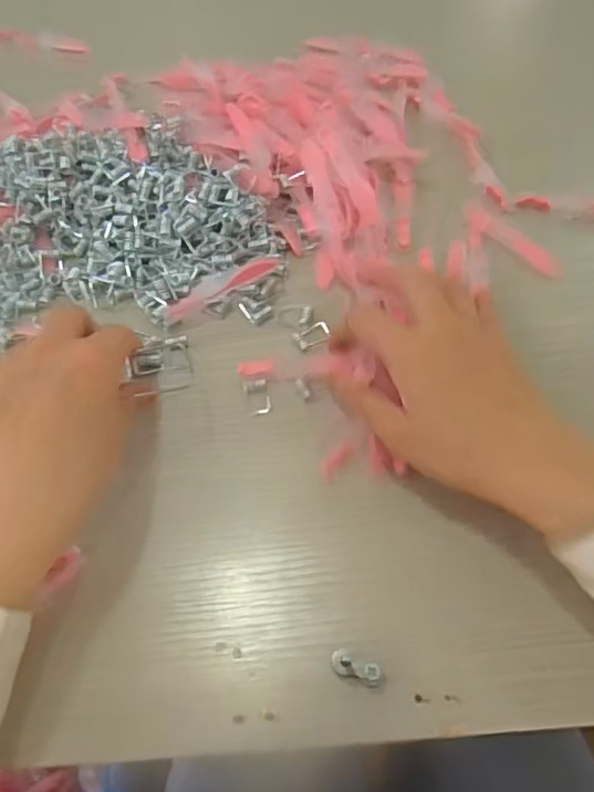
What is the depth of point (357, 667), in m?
0.282
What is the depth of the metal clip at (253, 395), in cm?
37.1
